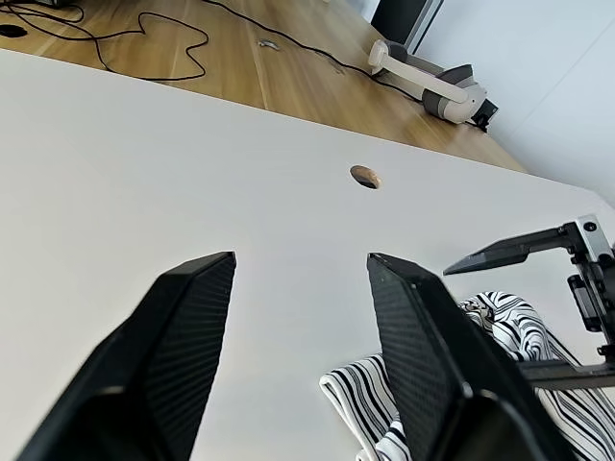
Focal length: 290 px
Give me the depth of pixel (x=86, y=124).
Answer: ~26.7 cm
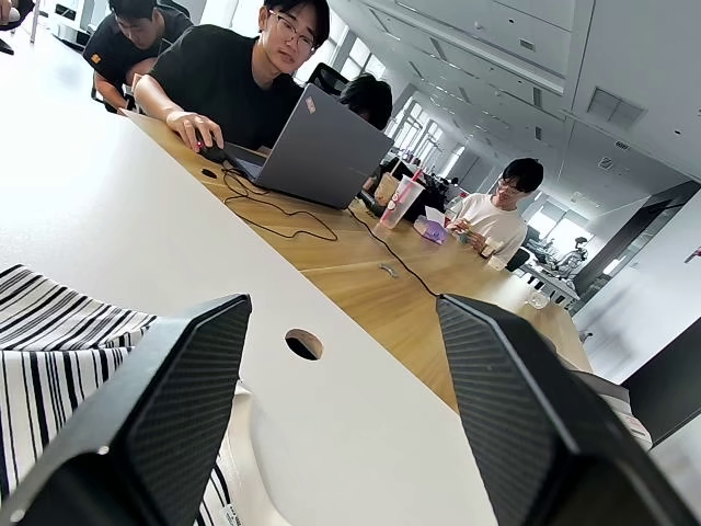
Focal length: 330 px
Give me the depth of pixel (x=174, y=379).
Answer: ~6.5 cm
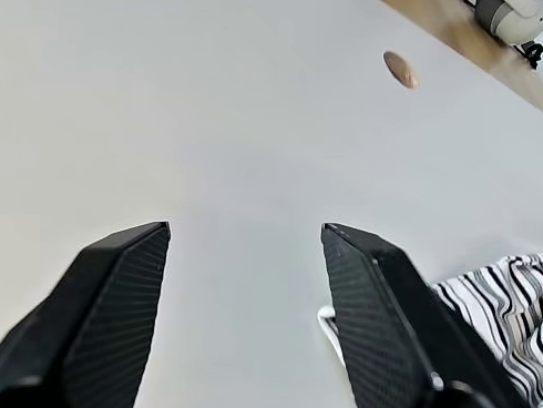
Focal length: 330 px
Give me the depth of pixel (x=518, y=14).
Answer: ~59.3 cm
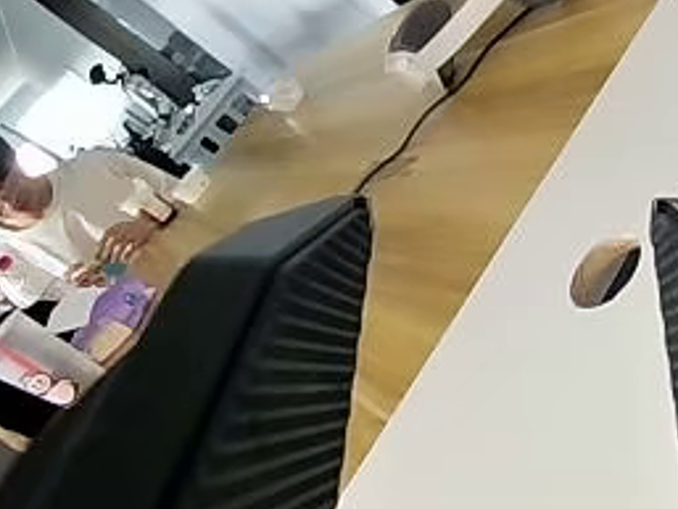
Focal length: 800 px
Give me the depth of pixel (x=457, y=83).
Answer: ~82.5 cm
